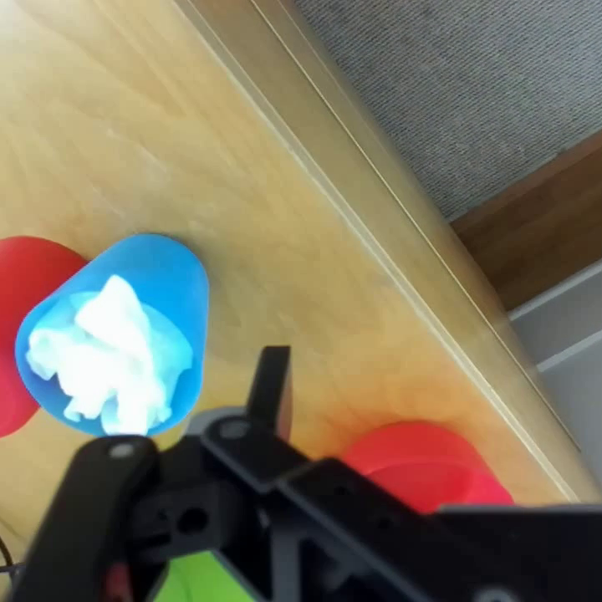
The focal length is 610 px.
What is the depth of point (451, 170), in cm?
110.4
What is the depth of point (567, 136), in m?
1.085
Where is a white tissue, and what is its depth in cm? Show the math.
Position in the image: (109, 344)
Endpoints: (56, 304), (165, 419)
Size in the image = √((165 - 56)² + (419 - 304)²) = 158 px
True size ≈ 6.5 cm
Distance from the camera = focal length × true size / size in the image = 610 × 6.5 / 158 = 25.1 cm
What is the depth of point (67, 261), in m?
0.315
